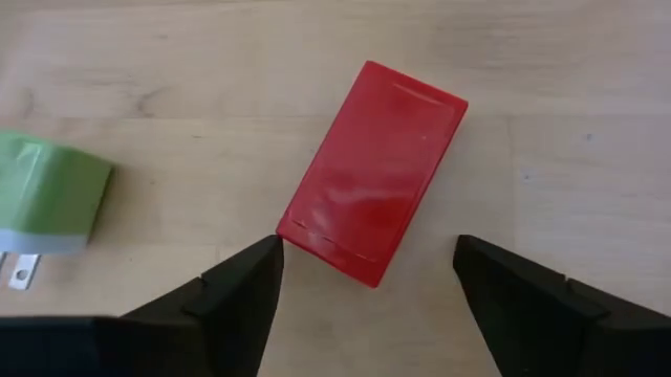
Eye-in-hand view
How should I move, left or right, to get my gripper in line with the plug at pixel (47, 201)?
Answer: Left
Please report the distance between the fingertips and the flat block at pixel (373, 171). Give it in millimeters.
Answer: 32 mm
